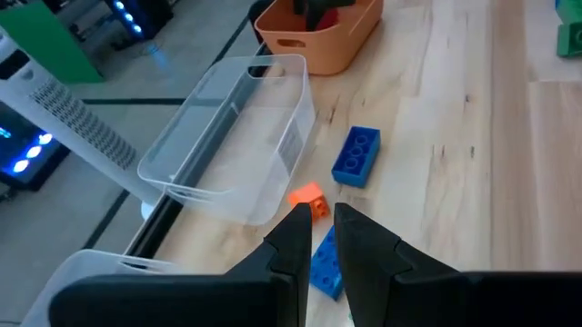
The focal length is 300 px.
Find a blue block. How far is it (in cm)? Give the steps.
Location: (352, 166)
Edges: (342, 150), (372, 161)
Apparent size = sqrt((372 - 342)^2 + (161 - 150)^2) = 32 px
Physical size: about 3.4 cm
Depth = focal length * physical size / apparent size = 300 * 3.4 / 32 = 31.9 cm
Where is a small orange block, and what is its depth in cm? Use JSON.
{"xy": [307, 194], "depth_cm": 28.5}
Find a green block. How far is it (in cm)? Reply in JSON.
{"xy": [568, 30], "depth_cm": 33.4}
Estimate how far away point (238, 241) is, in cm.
31.4
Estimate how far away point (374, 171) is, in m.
0.316
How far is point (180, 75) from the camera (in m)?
2.490
